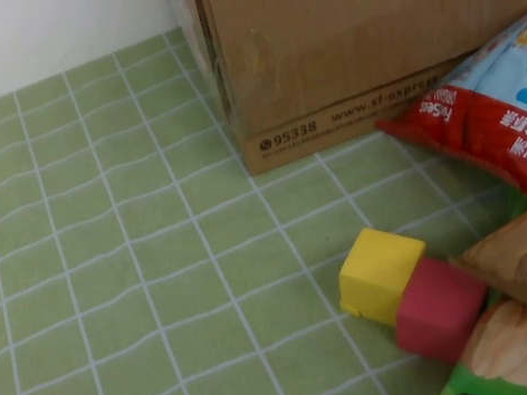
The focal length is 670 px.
| the red cube near (439,308) depth estimate | 33.8 cm. |
| estimated depth of the yellow cube near (380,273) | 36.1 cm. |
| the yellow cube near (380,273) width across | 3.5 cm. |
| true distance the yellow cube near (380,273) to the red cube near (439,308) | 3.6 cm. |
